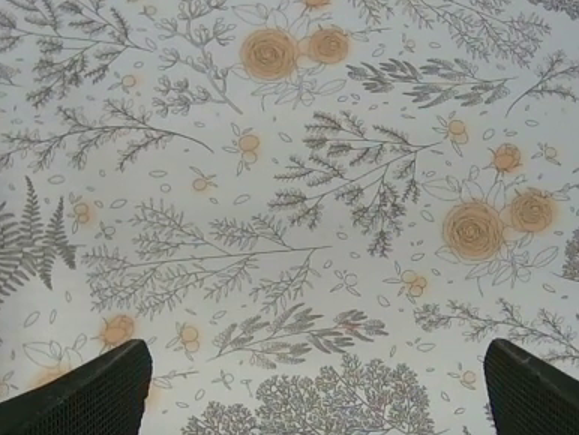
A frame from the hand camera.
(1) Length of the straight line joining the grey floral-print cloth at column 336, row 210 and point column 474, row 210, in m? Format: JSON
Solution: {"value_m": 0.089}
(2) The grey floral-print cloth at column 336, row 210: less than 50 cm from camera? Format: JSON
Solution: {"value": true}
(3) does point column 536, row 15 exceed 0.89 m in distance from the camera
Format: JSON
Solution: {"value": false}
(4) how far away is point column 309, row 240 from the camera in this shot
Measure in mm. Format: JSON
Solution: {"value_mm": 378}
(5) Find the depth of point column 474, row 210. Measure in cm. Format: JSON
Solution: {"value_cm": 37.8}
